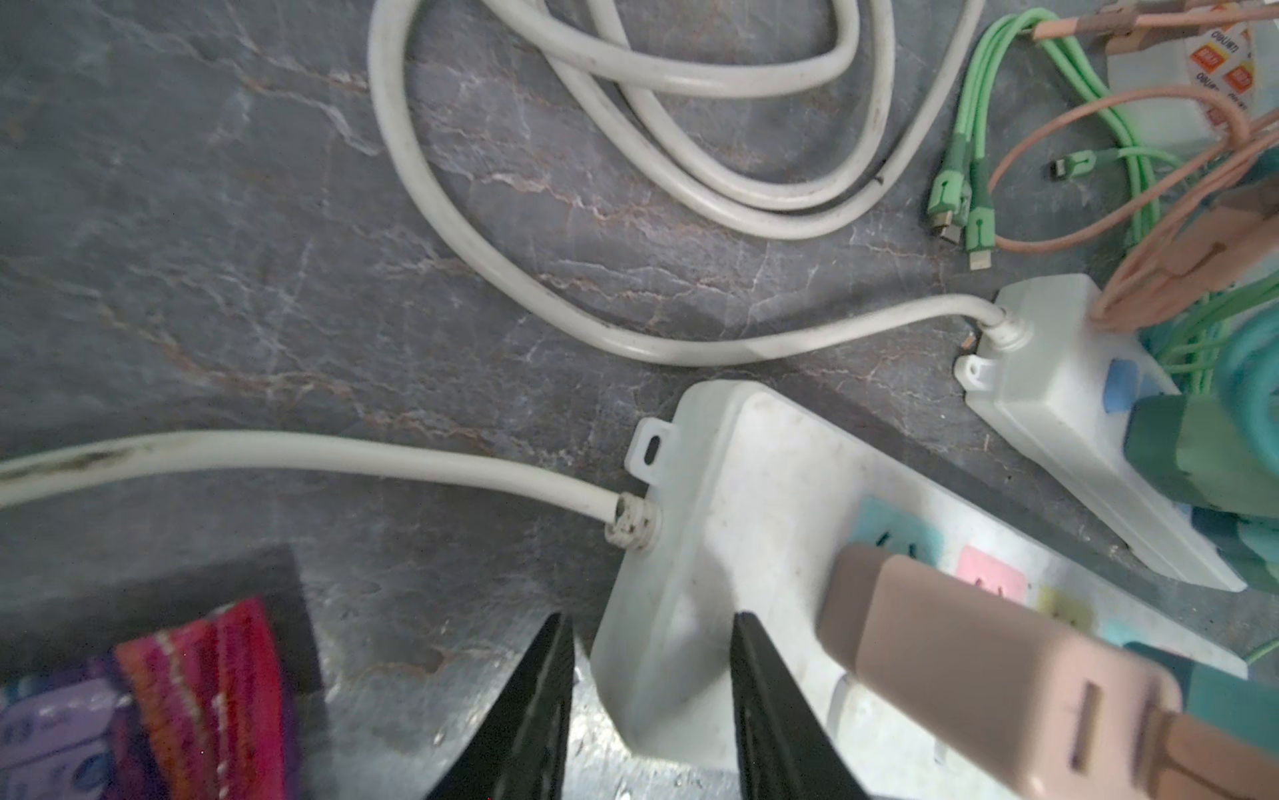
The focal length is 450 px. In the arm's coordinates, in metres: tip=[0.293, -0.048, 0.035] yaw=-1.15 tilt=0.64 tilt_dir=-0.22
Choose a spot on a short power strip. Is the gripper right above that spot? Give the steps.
Short power strip: at (770, 487)
Spot straight below the gripper: (645, 640)
Gap right in the picture ≈ 0.028 m
Gap up in the picture ≈ 0.030 m
Picture right, in the arm's axes = (cos(yaw), sin(yaw)) = (cos(-1.15), sin(-1.15)) = (0.408, -0.913)
Picture up, in the arm's axes = (-sin(yaw), cos(yaw)) = (0.913, 0.408)
Move = gap right × picture right + gap up × picture up = 0.028 × (0.408, -0.913) + 0.030 × (0.913, 0.408) = (0.039, -0.013) m
New position = tip + move = (0.293, -0.048) + (0.039, -0.013) = (0.332, -0.061) m
Distance to move = √(0.039² + (-0.013)²) = 0.041 m
Lined up (within 0.02 m)? 0.041 ≥ 0.02, so no
